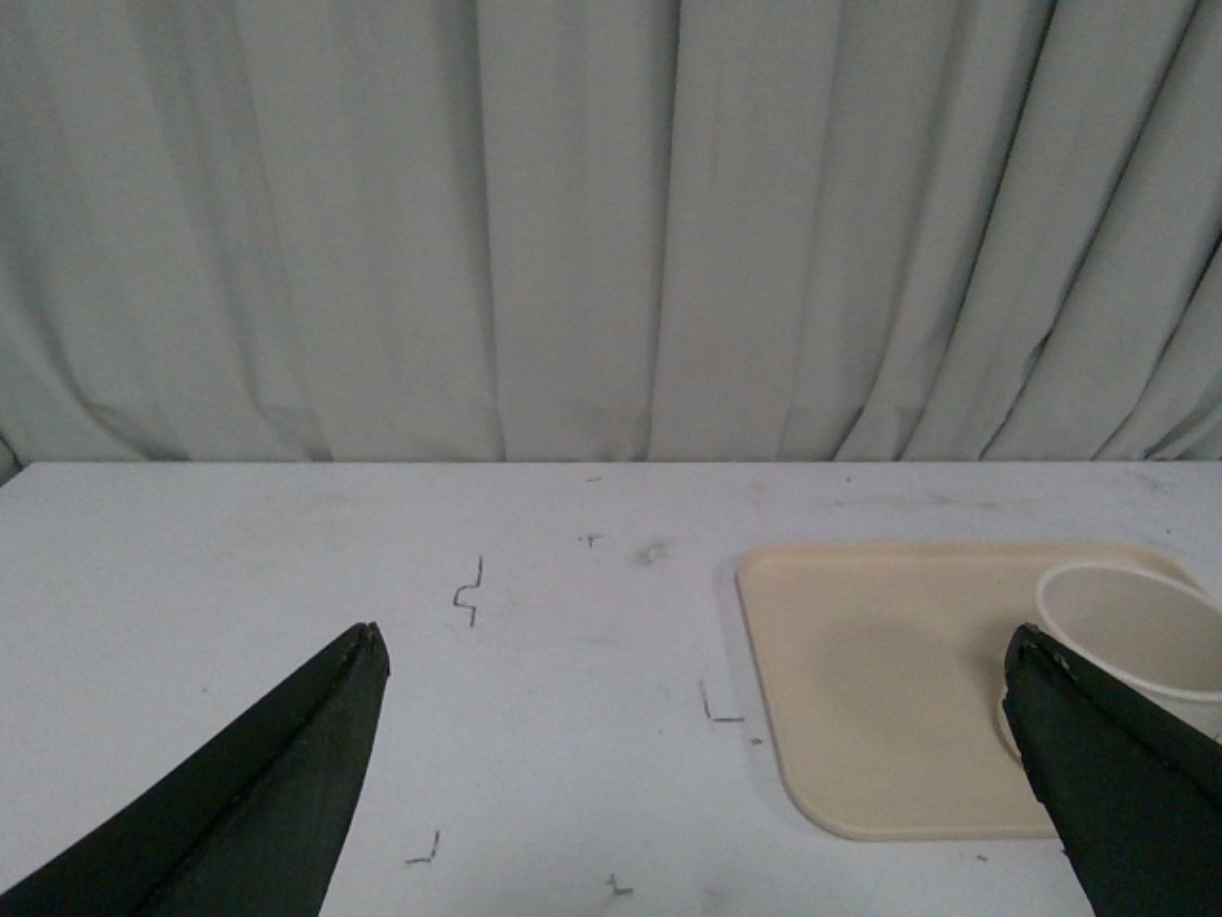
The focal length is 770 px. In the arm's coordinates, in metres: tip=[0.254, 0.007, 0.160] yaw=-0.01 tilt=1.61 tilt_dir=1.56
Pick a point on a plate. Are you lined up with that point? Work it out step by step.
Plate: pixel (869, 661)
Going straight down, the gripper lands: below the picture
Offset right in the picture ≈ 0.151 m
Offset up in the picture ≈ 0.262 m
Picture right, in the arm's axes = (cos(yaw), sin(yaw)) = (cos(-0.01), sin(-0.01)) = (1.000, -0.010)
Picture up, in the arm's axes = (-sin(yaw), cos(yaw)) = (0.010, 1.000)
Move = offset right * picture right + offset up * picture up = 0.151 * (1.000, -0.010) + 0.262 * (0.010, 1.000) = (0.154, 0.260) m
Target = tip + move = (0.254, 0.007) + (0.154, 0.260) = (0.408, 0.267) m
Length of the move = sqrt(0.154^2 + 0.260^2) = 0.302 m
Lined up (within 0.02 m)? 0.302 >= 0.02, so no
